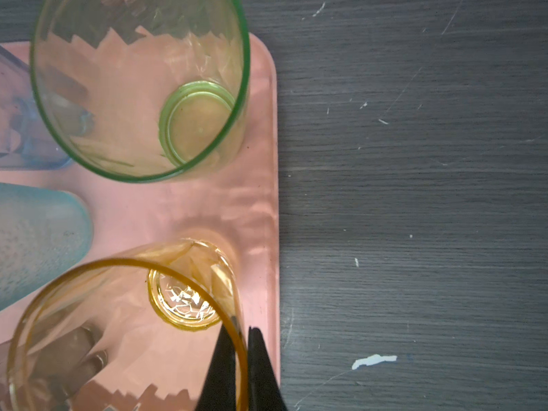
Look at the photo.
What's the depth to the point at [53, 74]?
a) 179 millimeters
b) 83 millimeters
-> b)
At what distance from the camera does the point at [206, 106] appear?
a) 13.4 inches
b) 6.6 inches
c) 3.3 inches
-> b)
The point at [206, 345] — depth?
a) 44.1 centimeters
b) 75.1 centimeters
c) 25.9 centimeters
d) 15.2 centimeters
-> d)
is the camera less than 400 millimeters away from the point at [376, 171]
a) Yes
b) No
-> a)
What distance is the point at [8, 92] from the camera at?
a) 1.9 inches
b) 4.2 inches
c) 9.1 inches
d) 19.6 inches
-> b)
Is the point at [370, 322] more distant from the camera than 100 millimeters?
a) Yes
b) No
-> a)
